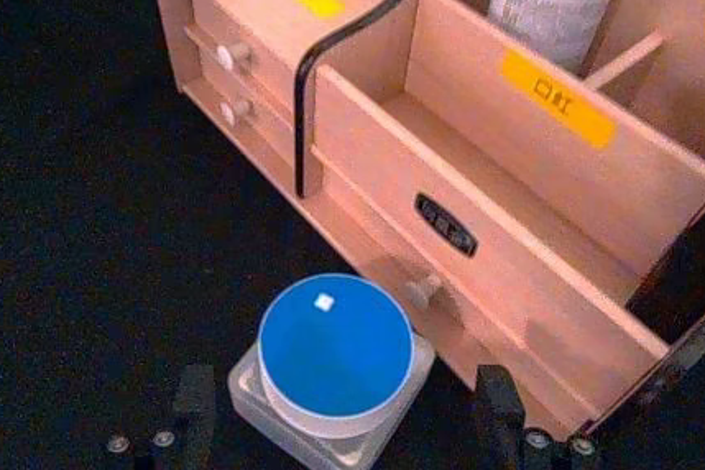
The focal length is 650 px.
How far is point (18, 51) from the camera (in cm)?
39.4
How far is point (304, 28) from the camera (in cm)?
28.6
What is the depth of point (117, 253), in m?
0.306
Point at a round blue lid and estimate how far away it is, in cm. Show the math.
Position in the image: (336, 332)
Edge pixels: (260, 345), (411, 345)
Size in pixels = 411 - 260 = 151 px
Physical size ≈ 5.2 cm
Distance from the camera = focal length × physical size / size in pixels = 650 × 5.2 / 151 = 22.4 cm
